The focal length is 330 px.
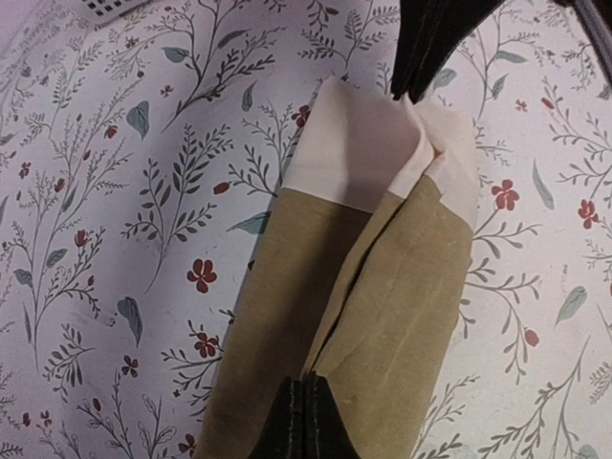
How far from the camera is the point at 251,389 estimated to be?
13.5 centimetres

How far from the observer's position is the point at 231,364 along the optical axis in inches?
5.46

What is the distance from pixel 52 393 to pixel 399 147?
0.262 metres

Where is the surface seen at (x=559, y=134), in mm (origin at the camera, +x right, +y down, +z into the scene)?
(167, -59, 162)

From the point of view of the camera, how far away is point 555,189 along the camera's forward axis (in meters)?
0.152

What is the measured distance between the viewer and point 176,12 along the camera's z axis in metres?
0.230

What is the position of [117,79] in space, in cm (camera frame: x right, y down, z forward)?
(-14.8, -11.6, 21.4)

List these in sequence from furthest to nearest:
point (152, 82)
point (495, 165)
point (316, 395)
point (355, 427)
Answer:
point (152, 82)
point (495, 165)
point (355, 427)
point (316, 395)

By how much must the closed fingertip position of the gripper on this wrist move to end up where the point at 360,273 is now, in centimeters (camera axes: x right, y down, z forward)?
(2.0, -3.5, 1.9)

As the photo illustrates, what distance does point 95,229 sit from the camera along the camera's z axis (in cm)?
17.7

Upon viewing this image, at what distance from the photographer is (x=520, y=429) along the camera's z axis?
0.119m

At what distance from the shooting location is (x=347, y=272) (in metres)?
0.114

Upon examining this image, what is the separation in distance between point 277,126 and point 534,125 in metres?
0.162

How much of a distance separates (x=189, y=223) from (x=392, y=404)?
0.440 ft

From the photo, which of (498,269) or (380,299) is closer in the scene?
(380,299)

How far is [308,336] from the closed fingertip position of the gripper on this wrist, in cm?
4.6

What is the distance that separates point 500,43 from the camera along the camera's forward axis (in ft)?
0.612

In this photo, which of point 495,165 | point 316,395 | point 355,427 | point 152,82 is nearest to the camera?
point 316,395

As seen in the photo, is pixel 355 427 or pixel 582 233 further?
pixel 582 233

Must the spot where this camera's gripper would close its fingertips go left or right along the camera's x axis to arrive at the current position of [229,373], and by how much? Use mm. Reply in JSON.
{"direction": "left", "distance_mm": 34}

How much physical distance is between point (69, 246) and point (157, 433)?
129mm

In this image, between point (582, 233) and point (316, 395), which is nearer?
point (316, 395)

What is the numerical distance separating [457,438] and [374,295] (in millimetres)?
95

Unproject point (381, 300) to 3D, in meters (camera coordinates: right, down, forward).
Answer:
(0.028, 0.027, 0.113)

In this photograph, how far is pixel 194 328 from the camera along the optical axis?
6.04 inches

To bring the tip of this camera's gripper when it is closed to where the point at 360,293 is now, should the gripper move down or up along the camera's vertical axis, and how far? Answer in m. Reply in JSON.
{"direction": "up", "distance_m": 0.028}

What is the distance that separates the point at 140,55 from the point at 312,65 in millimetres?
145
